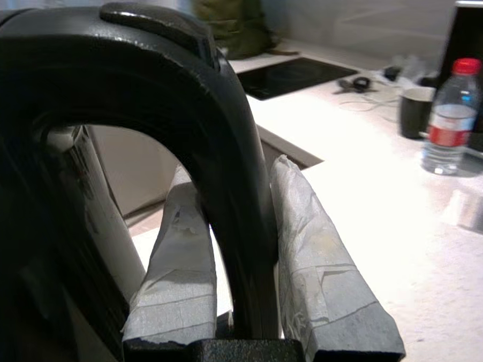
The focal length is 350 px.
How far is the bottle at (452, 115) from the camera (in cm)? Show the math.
Physical size ≈ 21.9 cm
Opposite edges: (438, 174), (467, 58)
Size in the image = √((467 - 438)² + (174 - 58)²) = 120 px
Depth = focal length × physical size / size in the image = 350 × 21.9 / 120 = 63.9 cm
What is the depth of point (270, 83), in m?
1.22
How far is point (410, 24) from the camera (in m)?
1.19
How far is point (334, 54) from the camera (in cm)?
146.9
